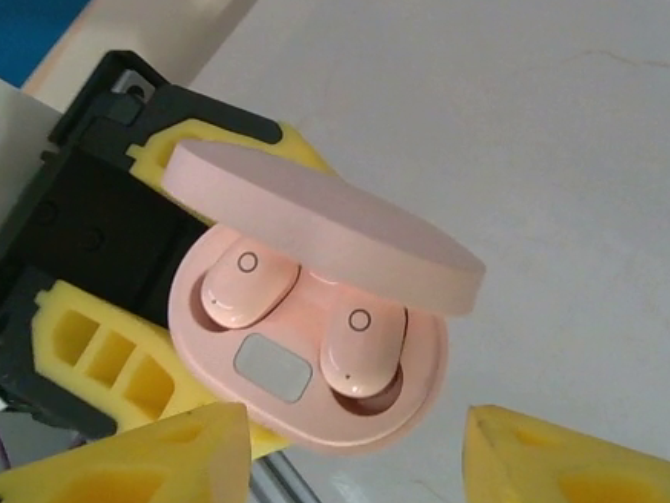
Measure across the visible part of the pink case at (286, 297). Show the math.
True size ≈ 5.7 cm
Edge pixels: (184, 257), (444, 361)
Size in the image = √((444 - 184)² + (361 - 257)²) = 280 px
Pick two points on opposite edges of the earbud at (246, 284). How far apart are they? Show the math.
True size ≈ 1.4 cm
Edge pixels: (218, 259), (271, 307)
Size in the image = √((271 - 218)² + (307 - 259)²) = 72 px
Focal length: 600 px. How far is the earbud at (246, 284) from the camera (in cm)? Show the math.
Depth = focal length × true size / size in the image = 600 × 1.4 / 72 = 11.7 cm
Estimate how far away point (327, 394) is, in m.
0.111
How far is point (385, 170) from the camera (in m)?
0.539
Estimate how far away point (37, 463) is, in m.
0.070
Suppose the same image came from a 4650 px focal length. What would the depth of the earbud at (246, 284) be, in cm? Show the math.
Depth = focal length × true size / size in the image = 4650 × 1.4 / 72 = 90.4 cm
